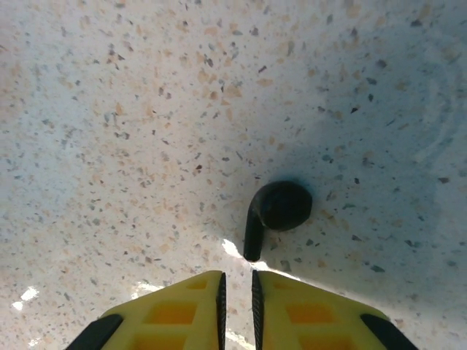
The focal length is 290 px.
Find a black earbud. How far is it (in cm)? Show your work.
Pixel: (277, 208)
Endpoints: (254, 197), (282, 231)
Span in the image = sqrt((282 - 254)**2 + (231 - 197)**2) = 44 px
Real span ~ 1.3 cm
Distance from the camera = focal length * real span / span in the image = 290 * 1.3 / 44 = 8.6 cm
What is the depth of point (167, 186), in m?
0.105
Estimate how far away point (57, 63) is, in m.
0.106
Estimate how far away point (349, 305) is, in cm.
6.5
